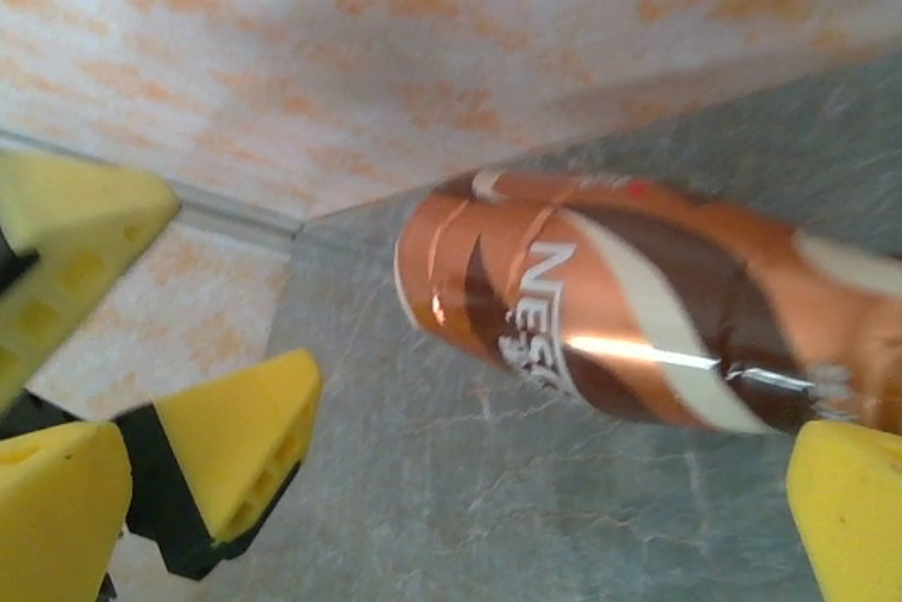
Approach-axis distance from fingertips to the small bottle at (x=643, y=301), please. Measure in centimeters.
3.8 centimetres
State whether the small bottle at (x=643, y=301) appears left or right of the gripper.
right
